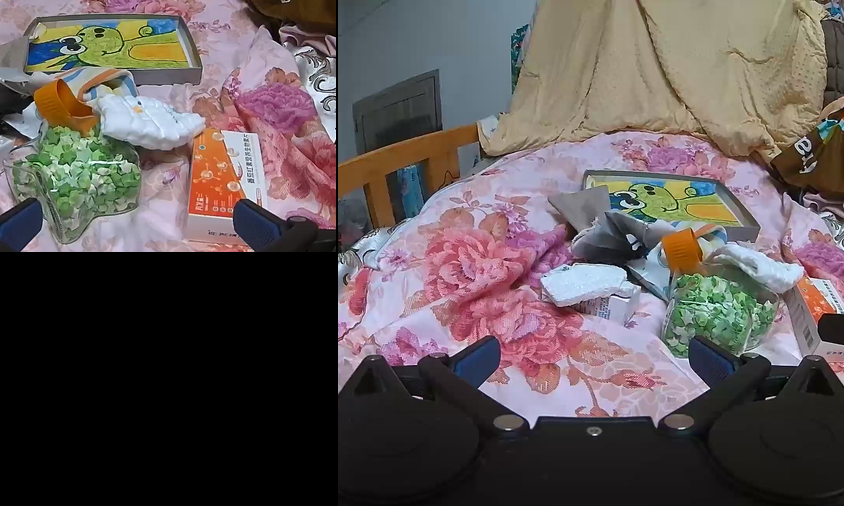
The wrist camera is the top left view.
- 0.9 inches: is the orange lid near (61, 102) wider than that? True or false?
- True
- Find the distance between the white quilted cloth near (155, 119) and the camera. Round it.
- I'd say 13 inches.
- Depth check: which is nearer the camera, the orange lid near (61, 102) or the orange box near (222, 179)?
- The closer one is the orange box.
